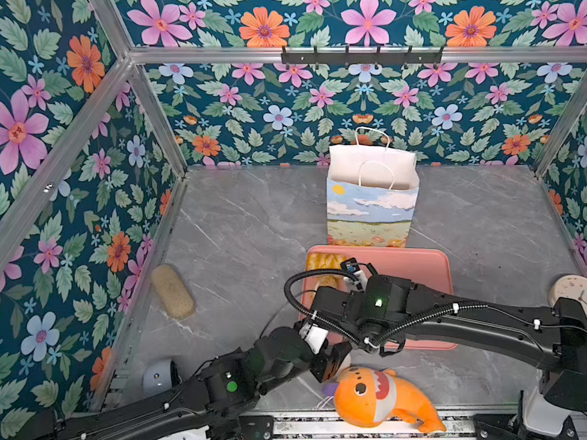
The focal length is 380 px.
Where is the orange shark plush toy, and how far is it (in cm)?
(363, 396), 71.8 cm
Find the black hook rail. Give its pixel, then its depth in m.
(287, 58), 0.936 m
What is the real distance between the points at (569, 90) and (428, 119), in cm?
38.8
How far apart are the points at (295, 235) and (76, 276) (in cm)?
51.6
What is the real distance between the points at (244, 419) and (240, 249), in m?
0.42
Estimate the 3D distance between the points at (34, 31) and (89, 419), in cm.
67.3
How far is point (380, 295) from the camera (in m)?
0.50
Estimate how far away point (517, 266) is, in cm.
100.6
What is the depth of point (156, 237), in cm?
112.9
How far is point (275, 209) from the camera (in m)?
1.13
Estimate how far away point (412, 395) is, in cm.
76.5
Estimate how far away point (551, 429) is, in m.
0.61
